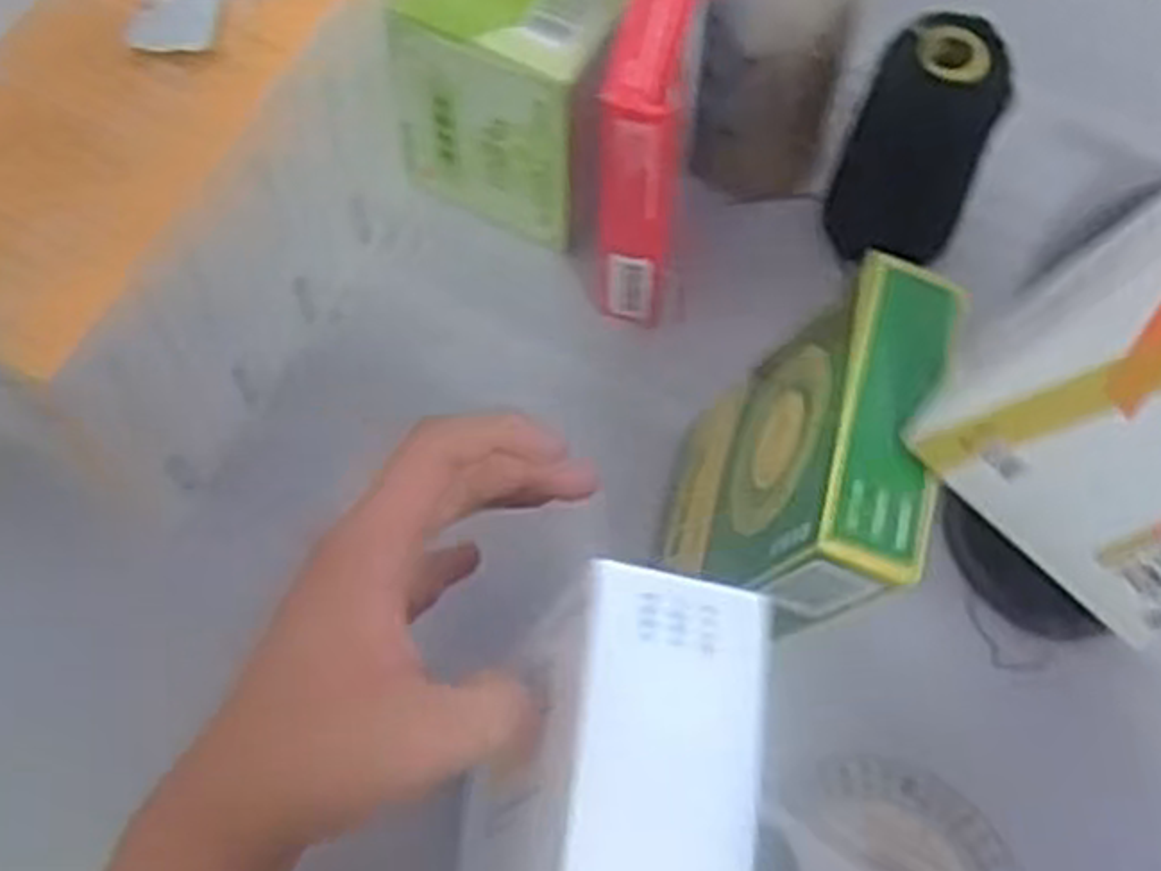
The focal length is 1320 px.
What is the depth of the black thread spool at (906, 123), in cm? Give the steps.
Opposite edges: (965, 13), (858, 262)
Real span ≈ 10.6 cm
Span in pixels = √((965 - 858)² + (262 - 13)²) = 271 px
Depth = focal length × real span / span in pixels = 1320 × 10.6 / 271 = 51.6 cm
